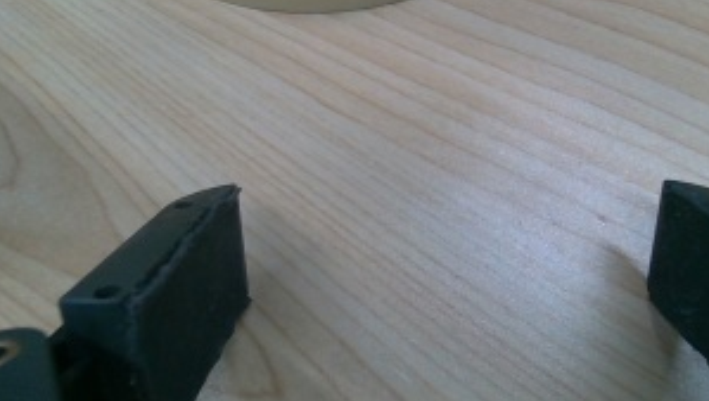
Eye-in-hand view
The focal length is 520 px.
**What's the 3D distance the surface at (425, 359) to the surface at (356, 100)? A rough figure will do. Reply in plain English.**
About 6 cm apart.

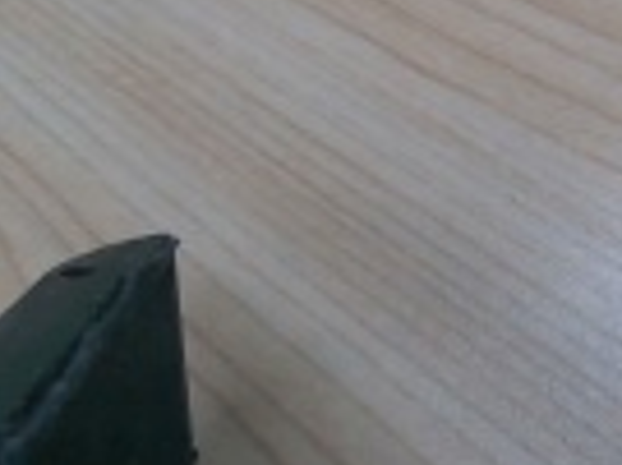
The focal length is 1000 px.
**What's the 3D distance the surface at (76, 39) to the surface at (518, 352)? A rough figure will do. Reply in plain English.**
About 7 cm apart.

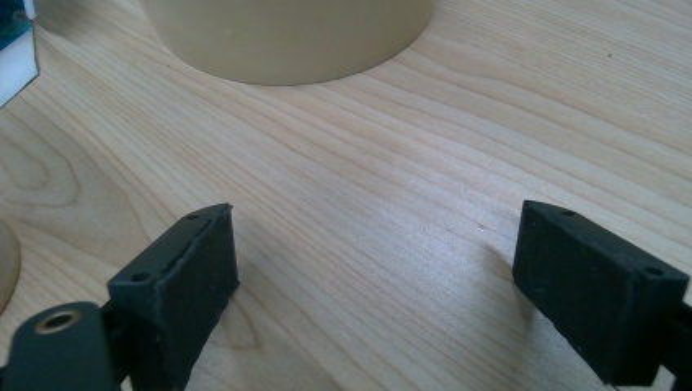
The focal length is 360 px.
**What's the 3D distance the surface at (201, 82) to the surface at (190, 101)? A rough figure will do. Reply in plain English.**
About 1 cm apart.

